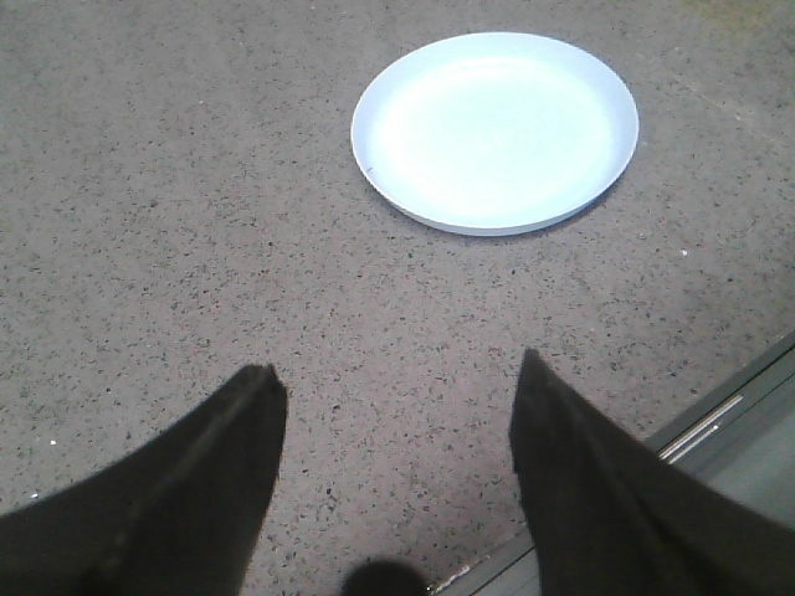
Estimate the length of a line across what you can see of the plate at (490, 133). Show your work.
Physical size ≈ 18.1 cm
Opposite edges: (352, 134), (637, 134)
Apparent size = 637 − 352 = 285 px
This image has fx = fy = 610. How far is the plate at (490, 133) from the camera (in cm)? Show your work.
Depth = focal length × physical size ÷ apparent size = 610 × 18.1 ÷ 285 = 38.7 cm
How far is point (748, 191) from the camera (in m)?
0.366
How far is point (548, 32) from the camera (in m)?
0.475
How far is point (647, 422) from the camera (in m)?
0.294
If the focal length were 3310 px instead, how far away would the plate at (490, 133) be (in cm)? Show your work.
Depth = focal length × physical size ÷ apparent size = 3310 × 18.1 ÷ 285 = 210.2 cm
